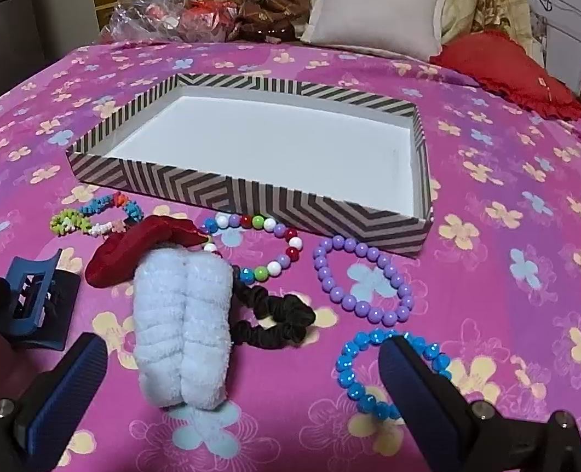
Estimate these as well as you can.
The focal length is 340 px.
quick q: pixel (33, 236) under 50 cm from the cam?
yes
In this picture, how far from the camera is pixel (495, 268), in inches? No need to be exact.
9 in
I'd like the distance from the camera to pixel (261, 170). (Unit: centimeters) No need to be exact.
31 cm
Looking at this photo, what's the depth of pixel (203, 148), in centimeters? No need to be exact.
34 cm
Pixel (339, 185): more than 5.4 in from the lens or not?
yes
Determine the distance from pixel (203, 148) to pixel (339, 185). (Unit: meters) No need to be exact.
0.15 m
